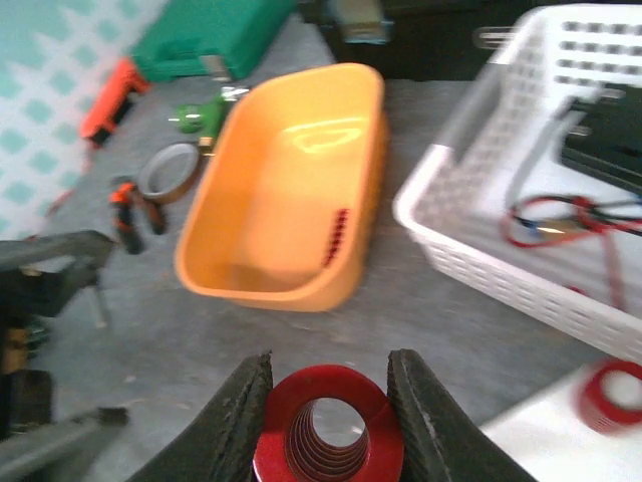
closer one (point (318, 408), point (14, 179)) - point (318, 408)
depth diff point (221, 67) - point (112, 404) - 16.3 cm
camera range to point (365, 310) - 31.7 cm
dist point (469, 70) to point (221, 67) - 33.4 cm
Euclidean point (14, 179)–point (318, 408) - 58.5 cm
